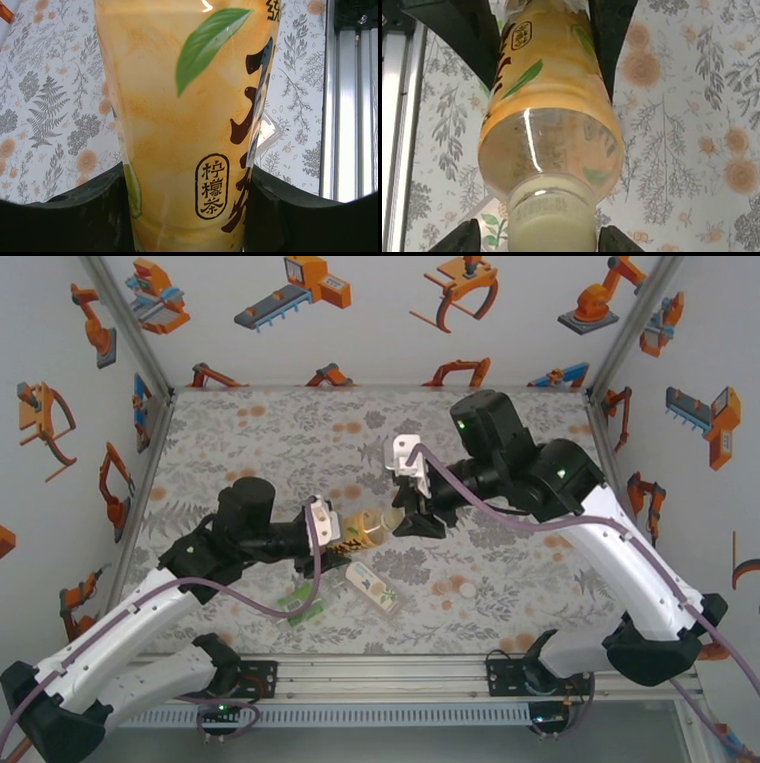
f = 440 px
Depth reading at the pale round screw cap at pixel x=549, y=242? Reply in plain English.
14.3 centimeters or so.
Determine the left-right offset of the pale round screw cap at pixel x=549, y=242 from the fingertips. Reply in plain English.
Something like 0.3 centimeters to the right.
